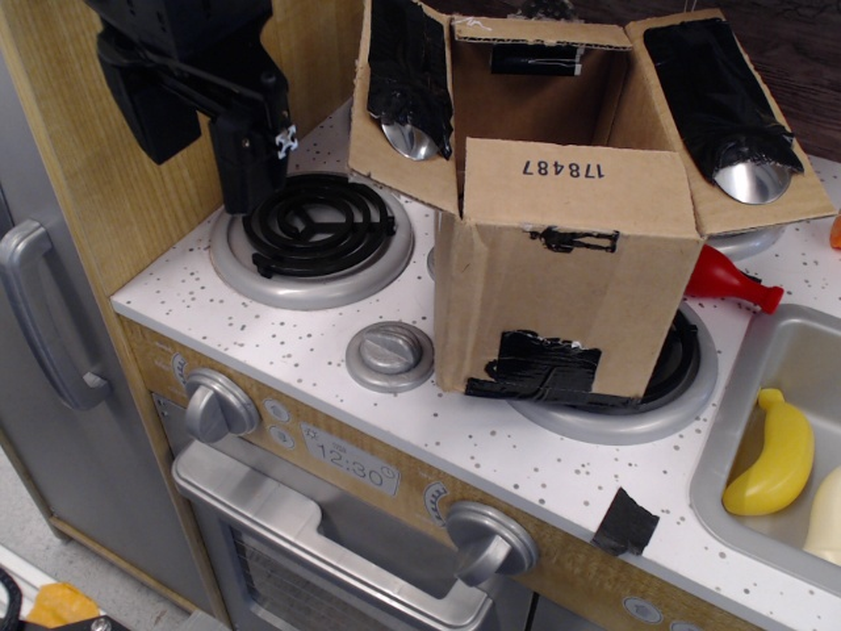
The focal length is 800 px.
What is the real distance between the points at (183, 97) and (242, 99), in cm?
3.6
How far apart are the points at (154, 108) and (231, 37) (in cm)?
6.0
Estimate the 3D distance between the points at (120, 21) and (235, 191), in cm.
7.4
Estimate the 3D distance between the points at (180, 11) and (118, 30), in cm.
4.3
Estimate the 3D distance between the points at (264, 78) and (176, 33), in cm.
3.3
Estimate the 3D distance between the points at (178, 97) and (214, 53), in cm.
3.5
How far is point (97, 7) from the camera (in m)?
0.302
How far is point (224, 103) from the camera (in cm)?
29.5
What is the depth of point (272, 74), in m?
0.275
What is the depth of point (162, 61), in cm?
28.3
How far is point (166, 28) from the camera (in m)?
0.270
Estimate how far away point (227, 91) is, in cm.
29.9
